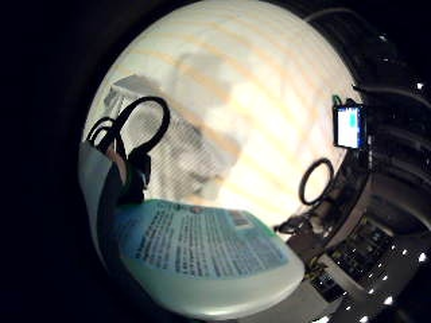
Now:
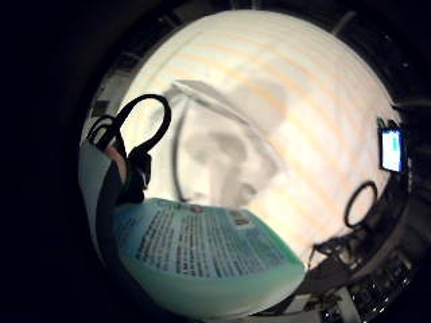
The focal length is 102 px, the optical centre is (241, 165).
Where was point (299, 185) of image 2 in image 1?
[244, 167]
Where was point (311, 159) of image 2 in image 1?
[255, 140]
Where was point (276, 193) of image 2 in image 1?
[221, 178]
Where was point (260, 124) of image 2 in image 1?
[195, 107]
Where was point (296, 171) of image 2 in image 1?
[239, 154]
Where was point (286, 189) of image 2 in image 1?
[231, 173]
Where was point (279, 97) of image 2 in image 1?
[217, 76]
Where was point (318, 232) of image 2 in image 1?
[275, 213]
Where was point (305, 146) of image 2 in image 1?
[246, 126]
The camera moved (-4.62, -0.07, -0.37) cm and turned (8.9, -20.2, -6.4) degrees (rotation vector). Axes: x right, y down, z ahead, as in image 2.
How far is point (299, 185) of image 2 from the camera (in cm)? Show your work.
Match in image 1: (244, 167)
Lens distortion: too large to triangulate
Depth by eye ≈ 19.2 cm
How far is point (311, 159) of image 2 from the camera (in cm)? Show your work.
Match in image 1: (255, 140)
Lens distortion: too large to triangulate
Depth by eye ≈ 18.0 cm
